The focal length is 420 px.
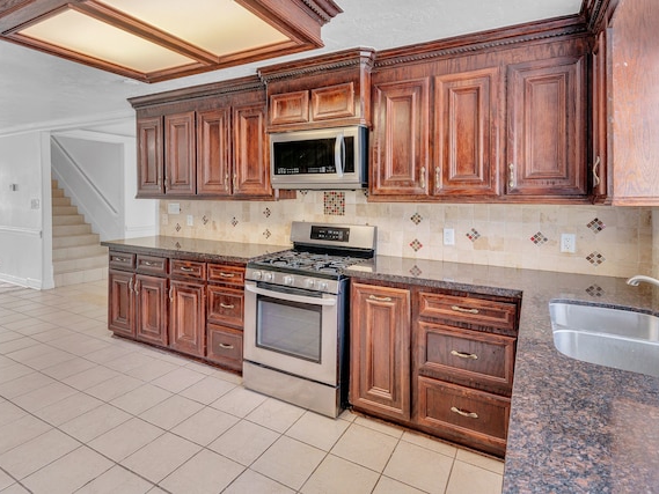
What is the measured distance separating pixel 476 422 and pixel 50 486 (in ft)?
7.01

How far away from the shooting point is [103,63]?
261 cm

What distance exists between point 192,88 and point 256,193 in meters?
1.11

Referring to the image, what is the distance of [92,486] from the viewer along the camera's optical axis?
6.43 feet

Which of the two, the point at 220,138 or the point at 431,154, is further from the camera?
the point at 220,138

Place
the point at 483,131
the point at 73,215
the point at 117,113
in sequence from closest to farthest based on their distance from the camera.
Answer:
the point at 483,131, the point at 117,113, the point at 73,215

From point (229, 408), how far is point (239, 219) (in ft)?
5.74

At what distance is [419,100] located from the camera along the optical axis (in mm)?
2622

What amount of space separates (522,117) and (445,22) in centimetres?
68

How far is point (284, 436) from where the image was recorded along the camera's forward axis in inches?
94.2

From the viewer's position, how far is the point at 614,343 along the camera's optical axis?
1.54 metres

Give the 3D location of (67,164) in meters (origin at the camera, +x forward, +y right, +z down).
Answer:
(7.61, -4.81, -1.51)

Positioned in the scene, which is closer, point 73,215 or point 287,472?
point 287,472

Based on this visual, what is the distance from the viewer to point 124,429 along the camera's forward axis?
95.9 inches

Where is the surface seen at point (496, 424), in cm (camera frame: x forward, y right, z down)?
(219, 88, 93)

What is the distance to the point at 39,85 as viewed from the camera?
3.61 metres

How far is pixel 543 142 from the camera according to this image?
2.32 meters

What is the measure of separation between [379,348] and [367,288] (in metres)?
0.37

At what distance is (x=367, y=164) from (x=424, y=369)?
1.37 meters

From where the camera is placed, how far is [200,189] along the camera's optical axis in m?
3.62

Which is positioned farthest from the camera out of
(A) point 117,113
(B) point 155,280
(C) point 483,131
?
(A) point 117,113

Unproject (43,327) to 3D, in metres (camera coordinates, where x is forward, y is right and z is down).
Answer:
(4.28, -2.96, 0.84)

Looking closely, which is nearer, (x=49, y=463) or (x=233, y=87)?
(x=49, y=463)
